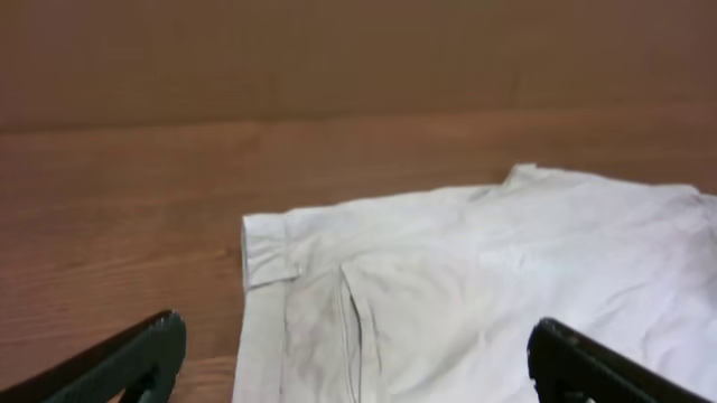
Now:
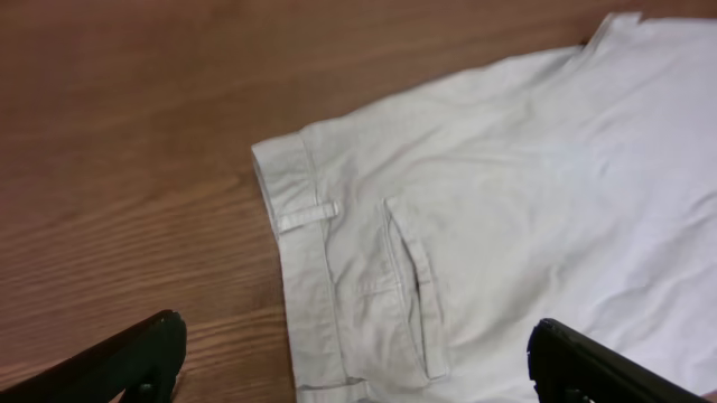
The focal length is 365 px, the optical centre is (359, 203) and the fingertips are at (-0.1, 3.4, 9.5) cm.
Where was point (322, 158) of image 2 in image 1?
[296, 233]
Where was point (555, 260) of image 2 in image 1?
[483, 325]
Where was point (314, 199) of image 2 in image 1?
[283, 264]
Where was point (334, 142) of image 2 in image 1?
[308, 223]
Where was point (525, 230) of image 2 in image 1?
[458, 301]
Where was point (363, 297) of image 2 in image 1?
[310, 344]
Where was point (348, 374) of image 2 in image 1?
out of view
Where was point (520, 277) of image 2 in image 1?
[452, 339]
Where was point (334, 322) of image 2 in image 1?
[280, 364]
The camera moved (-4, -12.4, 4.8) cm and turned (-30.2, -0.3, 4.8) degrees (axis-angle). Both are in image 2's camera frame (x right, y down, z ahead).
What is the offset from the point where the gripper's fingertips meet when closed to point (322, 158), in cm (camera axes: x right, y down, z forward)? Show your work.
Same point in image 1: (296, 233)
Lens distortion: small
With the camera's turn undone = (296, 233) rotated by (30.2, 0.3, -4.8) degrees = (286, 35)
Shift in y = 35 - 158 = -123 px
Pixels from centre = 35 - 203 = -168 px
Depth = (focal length * move down - pixels from centre * move ahead) / shift = (365 * (-12.4) - (-168) * 4.8) / (-123) = (-4526 - (-806.4)) / (-123) = -3719.6 / (-123) = 30.2 cm
Right of the camera = (x - centre x) * depth / focal length = (322 - 359) * 30.2 / 365 = -3.1 cm
Down from the camera = (y - centre y) * depth / focal length = (158 - 203) * 30.2 / 365 = -3.7 cm
From the fingertips = (right, down, depth) - fingertips = (-3.1, -3.7, 30.2) - (-0.1, 3.4, 9.5) = (-3.0, -7.1, 20.7) cm
Is that point where the fingertips would close? no
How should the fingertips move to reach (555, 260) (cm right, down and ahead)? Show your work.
Same point in image 1: (483, 325)
Lens distortion: small
With the camera's turn undone = (483, 325) rotated by (30.2, 0.3, -4.8) degrees = (484, 117)
Shift in y = 117 - 260 = -143 px
Pixels from centre = 117 - 203 = -86 px
Depth = (focal length * move down - pixels from centre * move ahead) / shift = (365 * (-12.4) - (-86) * 4.8) / (-143) = (-4526 - (-412.8)) / (-143) = -4113.2 / (-143) = 28.8 cm
Right of the camera = (x - centre x) * depth / focal length = (555 - 359) * 28.8 / 365 = 15.5 cm
Down from the camera = (y - centre y) * depth / focal length = (260 - 203) * 28.8 / 365 = 4.5 cm
From the fingertips = (right, down, depth) - fingertips = (15.5, 4.5, 28.8) - (-0.1, 3.4, 9.5) = (15.6, 1.1, 19.3) cm
Is that point where the fingertips would close? no
